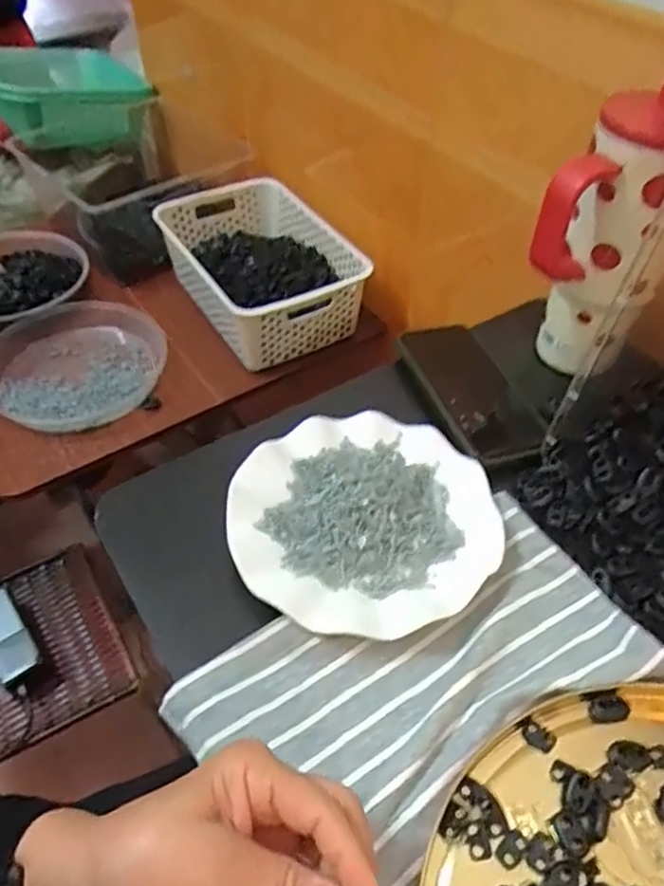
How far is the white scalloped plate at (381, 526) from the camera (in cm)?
46.1
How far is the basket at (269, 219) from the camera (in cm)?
95.3
